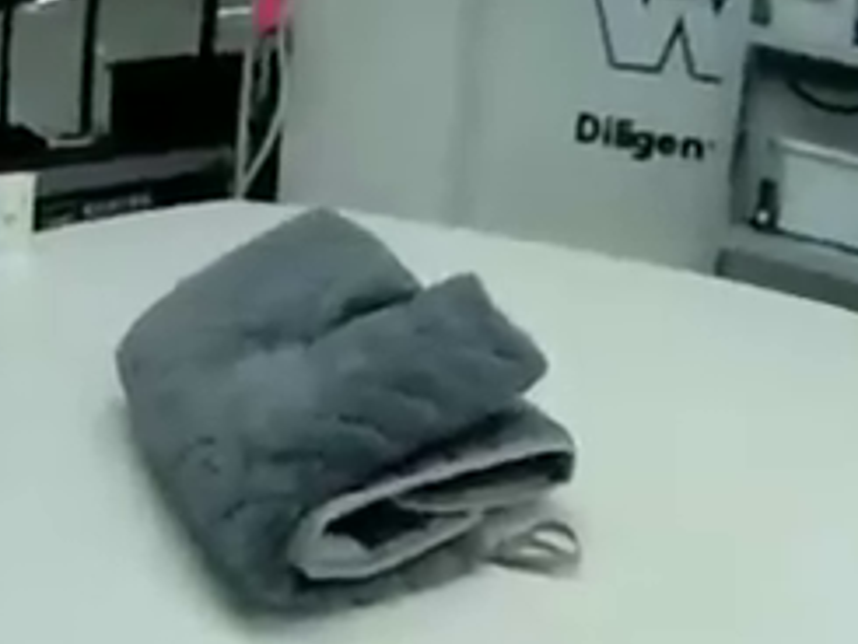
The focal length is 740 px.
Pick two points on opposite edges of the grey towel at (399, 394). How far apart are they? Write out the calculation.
True size ≈ 15.9 cm
Edge pixels: (139, 443), (546, 367)
Size in pixels = sqrt((546 - 139)^2 + (443 - 367)^2) = 414 px
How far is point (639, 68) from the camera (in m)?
2.276
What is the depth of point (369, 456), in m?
0.232
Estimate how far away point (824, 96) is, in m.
2.028
